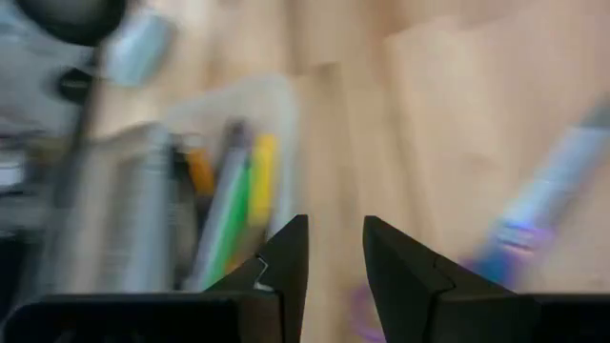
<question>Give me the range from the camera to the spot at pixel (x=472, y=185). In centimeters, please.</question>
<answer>Approx. 17.2 centimeters.</answer>
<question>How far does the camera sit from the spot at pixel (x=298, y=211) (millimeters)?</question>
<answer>Approx. 223 millimeters.</answer>
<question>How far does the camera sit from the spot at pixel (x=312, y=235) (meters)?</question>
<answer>Approx. 0.213 meters.</answer>
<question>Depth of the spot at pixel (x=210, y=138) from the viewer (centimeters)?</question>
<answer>Approx. 27.9 centimeters.</answer>
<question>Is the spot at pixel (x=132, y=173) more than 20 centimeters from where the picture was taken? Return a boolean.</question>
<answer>True</answer>
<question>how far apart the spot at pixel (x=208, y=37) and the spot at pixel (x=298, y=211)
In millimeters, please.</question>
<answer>Approx. 243 millimeters.</answer>
